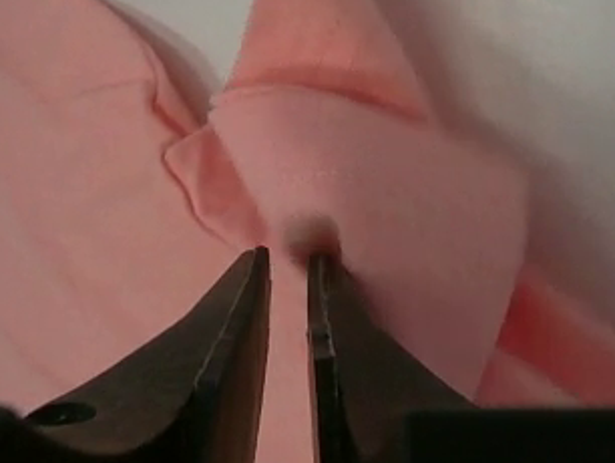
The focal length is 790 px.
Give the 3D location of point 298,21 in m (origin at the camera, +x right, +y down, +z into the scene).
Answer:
(-0.002, -0.051, 0.187)

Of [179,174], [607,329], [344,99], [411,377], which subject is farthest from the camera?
[179,174]

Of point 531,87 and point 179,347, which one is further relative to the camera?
point 531,87

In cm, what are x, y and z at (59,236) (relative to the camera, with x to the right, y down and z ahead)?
(-9.7, 0.2, 31.1)

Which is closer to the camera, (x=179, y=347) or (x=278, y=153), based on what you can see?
(x=179, y=347)

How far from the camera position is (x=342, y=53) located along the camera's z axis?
0.595 ft

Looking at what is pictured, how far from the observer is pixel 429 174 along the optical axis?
169 mm

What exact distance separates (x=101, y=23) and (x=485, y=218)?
174 millimetres

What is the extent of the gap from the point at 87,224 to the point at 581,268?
19.3 centimetres

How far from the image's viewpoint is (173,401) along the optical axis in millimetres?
79

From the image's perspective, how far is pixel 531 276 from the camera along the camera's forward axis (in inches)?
6.63

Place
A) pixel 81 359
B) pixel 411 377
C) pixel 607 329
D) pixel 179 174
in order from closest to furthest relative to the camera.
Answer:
pixel 411 377 → pixel 607 329 → pixel 179 174 → pixel 81 359

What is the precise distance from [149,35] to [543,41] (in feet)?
0.479

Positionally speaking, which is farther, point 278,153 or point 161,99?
point 161,99

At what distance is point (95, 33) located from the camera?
282 mm

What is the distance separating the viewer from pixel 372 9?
183mm

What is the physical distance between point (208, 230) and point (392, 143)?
88mm

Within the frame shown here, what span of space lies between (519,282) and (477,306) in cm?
1.3

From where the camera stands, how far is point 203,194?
23.6cm

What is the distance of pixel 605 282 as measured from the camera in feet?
0.515

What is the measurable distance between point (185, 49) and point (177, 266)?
0.070 metres

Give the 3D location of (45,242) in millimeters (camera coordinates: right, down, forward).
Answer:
(-105, 4, 319)

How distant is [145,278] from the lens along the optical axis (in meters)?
0.270
